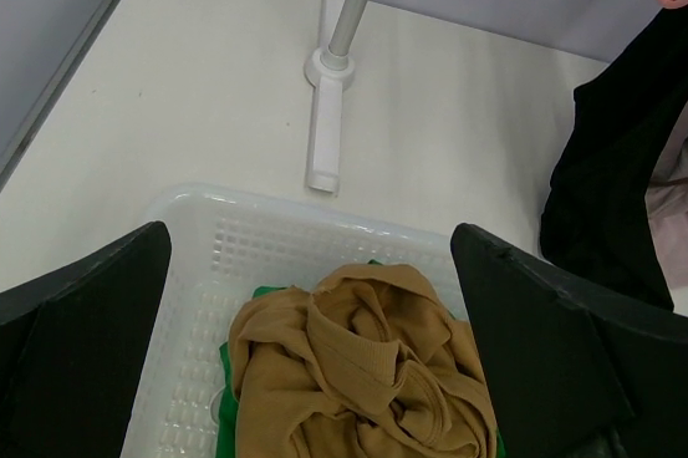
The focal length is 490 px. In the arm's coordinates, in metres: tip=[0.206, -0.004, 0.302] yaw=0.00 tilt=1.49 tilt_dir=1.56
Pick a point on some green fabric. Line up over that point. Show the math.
Green fabric: at (227, 416)
Going straight down, the gripper lands at: (257, 382)
Offset right in the image ≈ -0.016 m
Offset up in the image ≈ -0.012 m
Image right, in the arm's axes = (cos(yaw), sin(yaw)) = (cos(0.00), sin(0.00)) = (1.000, 0.000)
Image up, in the arm's axes = (-sin(yaw), cos(yaw)) = (0.000, 1.000)
Move = offset right × image right + offset up × image up = -0.016 × (1.000, 0.000) + (-0.012) × (0.000, 1.000) = (-0.016, -0.012) m
New position = tip + move = (0.206, -0.004) + (-0.016, -0.012) = (0.190, -0.016) m
Length of the move = √((-0.016)² + (-0.012)²) = 0.02000 m
Already lined up (within 0.02 m)? 0.02000 ≥ 0.02, so no
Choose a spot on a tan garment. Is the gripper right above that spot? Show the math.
Tan garment: at (357, 372)
Going straight down, the gripper lands at: (257, 382)
Offset right in the image ≈ 0.056 m
Offset up in the image ≈ -0.001 m
Image right, in the arm's axes = (cos(yaw), sin(yaw)) = (cos(0.00), sin(0.00)) = (1.000, 0.000)
Image up, in the arm's axes = (-sin(yaw), cos(yaw)) = (0.000, 1.000)
Move = offset right × image right + offset up × image up = 0.056 × (1.000, 0.000) + (-0.001) × (0.000, 1.000) = (0.056, -0.001) m
New position = tip + move = (0.206, -0.004) + (0.056, -0.001) = (0.262, -0.005) m
Length of the move = √(0.056² + (-0.001)²) = 0.056 m
Lined up (within 0.02 m)? 0.056 ≥ 0.02, so no
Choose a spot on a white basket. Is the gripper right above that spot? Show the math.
White basket: at (238, 242)
Going straight down, the gripper lands at: (257, 382)
Offset right in the image ≈ -0.023 m
Offset up in the image ≈ 0.114 m
Image right, in the arm's axes = (cos(yaw), sin(yaw)) = (cos(0.00), sin(0.00)) = (1.000, 0.000)
Image up, in the arm's axes = (-sin(yaw), cos(yaw)) = (0.000, 1.000)
Move = offset right × image right + offset up × image up = -0.023 × (1.000, 0.000) + 0.114 × (0.000, 1.000) = (-0.023, 0.114) m
New position = tip + move = (0.206, -0.004) + (-0.023, 0.114) = (0.183, 0.110) m
Length of the move = √((-0.023)² + 0.114²) = 0.116 m
Lined up (within 0.02 m)? 0.116 ≥ 0.02, so no
